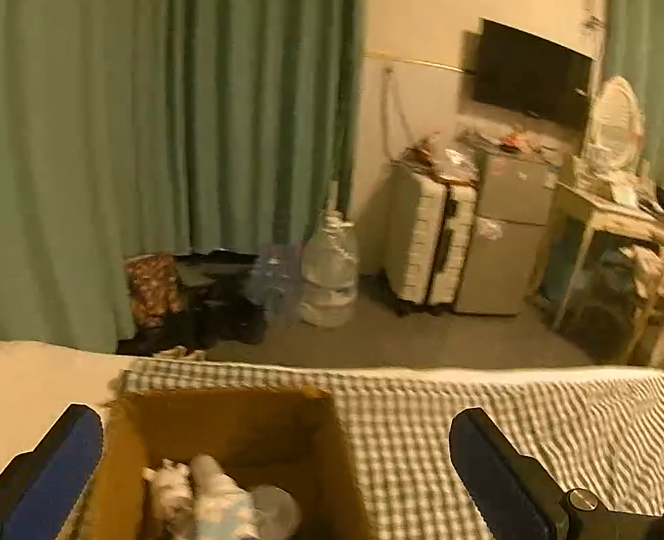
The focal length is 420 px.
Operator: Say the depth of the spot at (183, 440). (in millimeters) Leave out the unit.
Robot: 395
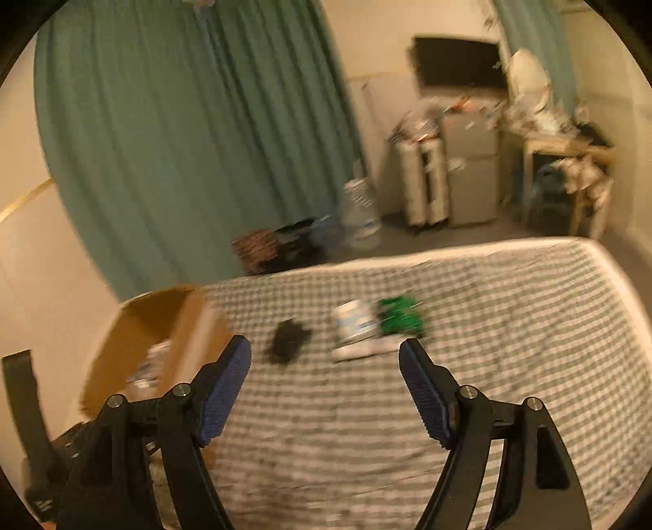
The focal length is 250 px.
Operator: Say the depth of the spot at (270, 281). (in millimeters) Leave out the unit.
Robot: 538
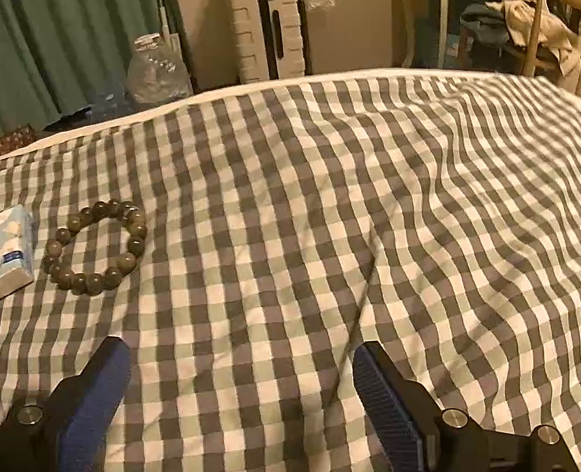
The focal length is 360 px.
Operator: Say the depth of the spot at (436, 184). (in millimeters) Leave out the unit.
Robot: 218
